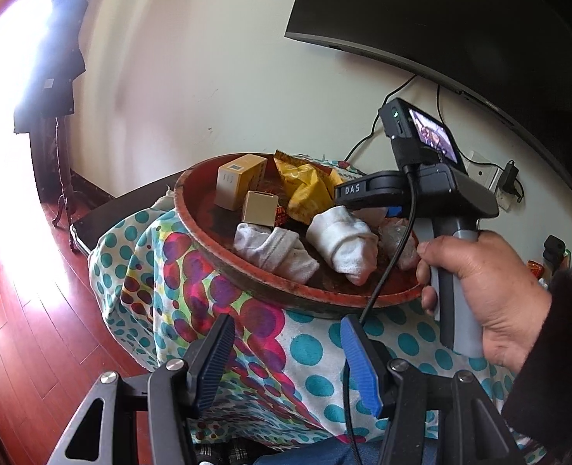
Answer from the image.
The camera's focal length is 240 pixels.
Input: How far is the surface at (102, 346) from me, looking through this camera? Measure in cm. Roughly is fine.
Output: 56
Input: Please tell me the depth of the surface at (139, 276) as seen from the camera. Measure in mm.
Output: 266
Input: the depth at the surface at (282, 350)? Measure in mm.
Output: 160
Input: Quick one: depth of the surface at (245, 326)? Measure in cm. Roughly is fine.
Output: 17
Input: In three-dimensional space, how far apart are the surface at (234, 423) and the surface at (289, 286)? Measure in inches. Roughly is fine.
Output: 18
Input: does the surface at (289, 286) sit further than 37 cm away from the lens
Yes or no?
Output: No.
